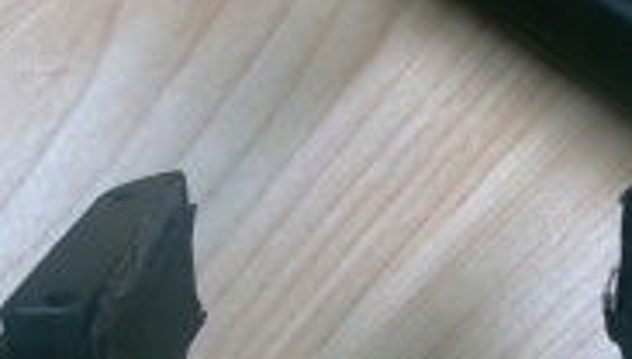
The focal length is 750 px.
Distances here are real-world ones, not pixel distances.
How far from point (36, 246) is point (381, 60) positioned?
0.074 metres

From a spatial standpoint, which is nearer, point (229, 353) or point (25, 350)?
point (25, 350)

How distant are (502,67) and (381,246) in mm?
44

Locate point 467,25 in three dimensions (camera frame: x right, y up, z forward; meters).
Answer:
(0.031, 0.030, 0.151)

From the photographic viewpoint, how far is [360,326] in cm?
13.3

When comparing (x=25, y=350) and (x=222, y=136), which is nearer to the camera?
(x=25, y=350)

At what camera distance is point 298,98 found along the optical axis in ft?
0.483

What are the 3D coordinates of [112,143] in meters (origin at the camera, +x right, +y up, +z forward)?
(-0.038, 0.007, 0.145)

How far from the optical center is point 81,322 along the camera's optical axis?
0.072m

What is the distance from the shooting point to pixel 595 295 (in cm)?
13.3

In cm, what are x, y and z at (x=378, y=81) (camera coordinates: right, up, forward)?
(1.2, 1.9, 14.8)

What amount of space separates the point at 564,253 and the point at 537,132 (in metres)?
0.024

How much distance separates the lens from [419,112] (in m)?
0.146

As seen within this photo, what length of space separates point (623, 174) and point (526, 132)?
0.79 inches

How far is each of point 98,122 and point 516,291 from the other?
0.085 m

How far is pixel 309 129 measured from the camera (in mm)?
145

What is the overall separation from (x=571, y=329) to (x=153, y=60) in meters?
0.094

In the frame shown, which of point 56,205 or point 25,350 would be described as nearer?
point 25,350

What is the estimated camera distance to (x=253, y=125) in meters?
0.146

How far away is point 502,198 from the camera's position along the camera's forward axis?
140mm

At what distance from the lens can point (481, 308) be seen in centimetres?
13.3
